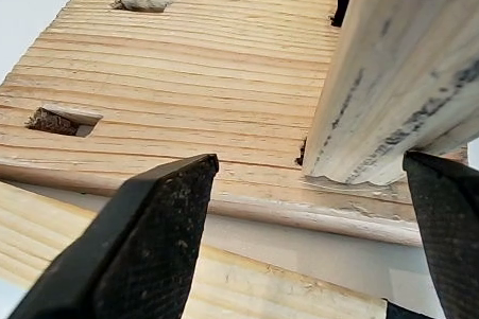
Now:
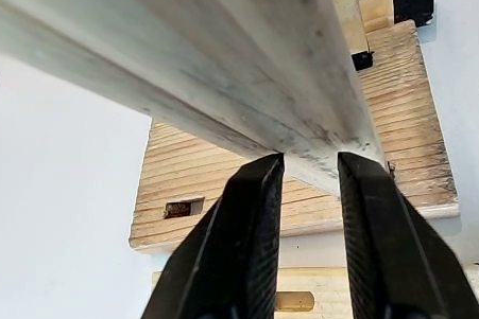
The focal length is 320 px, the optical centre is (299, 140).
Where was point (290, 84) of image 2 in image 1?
moved
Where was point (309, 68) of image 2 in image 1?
moved
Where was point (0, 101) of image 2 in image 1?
out of view
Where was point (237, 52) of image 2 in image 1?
moved
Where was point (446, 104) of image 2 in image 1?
hidden
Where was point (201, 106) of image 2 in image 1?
moved
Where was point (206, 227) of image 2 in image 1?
on the gripper
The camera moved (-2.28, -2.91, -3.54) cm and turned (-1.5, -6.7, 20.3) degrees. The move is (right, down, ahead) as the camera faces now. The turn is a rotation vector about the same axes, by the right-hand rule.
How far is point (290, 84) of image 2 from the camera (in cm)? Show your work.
Match in image 1: it moved, so can't triangulate
Depth ≈ 7.2 cm
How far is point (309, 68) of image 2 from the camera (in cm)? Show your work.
Match in image 1: it moved, so can't triangulate
Depth ≈ 7.0 cm
